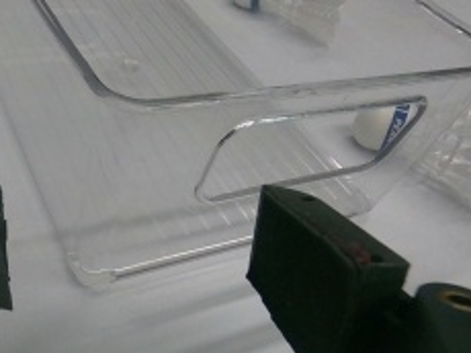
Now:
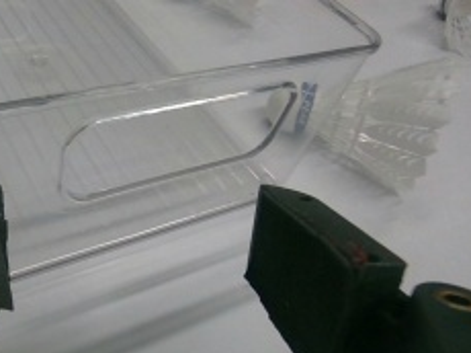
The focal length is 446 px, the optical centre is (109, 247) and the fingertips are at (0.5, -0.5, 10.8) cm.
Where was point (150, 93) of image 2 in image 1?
[300, 98]
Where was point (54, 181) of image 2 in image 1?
[196, 179]
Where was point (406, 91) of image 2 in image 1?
out of view
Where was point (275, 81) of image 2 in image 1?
[410, 94]
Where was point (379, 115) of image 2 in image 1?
out of view
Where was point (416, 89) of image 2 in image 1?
out of view
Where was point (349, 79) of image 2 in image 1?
out of view
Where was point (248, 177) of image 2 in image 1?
[341, 192]
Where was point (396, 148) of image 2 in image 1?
out of view
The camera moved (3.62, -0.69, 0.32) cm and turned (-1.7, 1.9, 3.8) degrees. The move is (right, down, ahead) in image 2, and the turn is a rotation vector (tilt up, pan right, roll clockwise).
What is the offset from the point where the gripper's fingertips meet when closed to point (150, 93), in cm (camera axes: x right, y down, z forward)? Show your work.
In image 1: (300, 98)
Lens distortion: small
Corrected for the turn = (300, 98) rotated by (1.7, -1.9, -3.8) degrees = (274, 73)
Disparity in x = 274 - 150 = 124 px
Pixels from centre = 274 - 109 = 165 px
Depth = (focal length * move right - pixels from centre * move ahead) / disparity = (446 * 3.62 - 165 * 0.32) / 124 = (1614.52 - 52.8) / 124 = 1561.72 / 124 = 12.6 cm
Right of the camera = (x - centre x) * depth / focal length = (150 - 109) * 12.6 / 446 = 1.2 cm
Down from the camera = (y - centre y) * depth / focal length = (93 - 247) * 12.6 / 446 = -4.4 cm
From the fingertips = (right, down, depth) - fingertips = (1.2, -4.4, 12.6) - (0.5, -0.5, 10.8) = (0.7, -3.9, 1.8) cm
Would the fingertips close on that exact spot? no
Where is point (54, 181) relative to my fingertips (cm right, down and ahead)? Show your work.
In image 1: (196, 179)
Lens distortion: small
Corrected for the turn = (196, 179) rotated by (1.7, -1.9, -3.8) degrees = (176, 161)
Disparity in x = 176 - 54 = 122 px
Pixels from centre = 176 - 109 = 67 px
Depth = (focal length * move right - pixels from centre * move ahead) / disparity = (446 * 3.62 - 67 * 0.32) / 122 = (1614.52 - 21.44) / 122 = 1593.08 / 122 = 13.1 cm
Right of the camera = (x - centre x) * depth / focal length = (54 - 109) * 13.1 / 446 = -1.6 cm
Down from the camera = (y - centre y) * depth / focal length = (181 - 247) * 13.1 / 446 = -1.9 cm
From the fingertips = (right, down, depth) - fingertips = (-1.6, -1.9, 13.1) - (0.5, -0.5, 10.8) = (-2.1, -1.4, 2.3) cm
Would the fingertips close on that exact spot? no
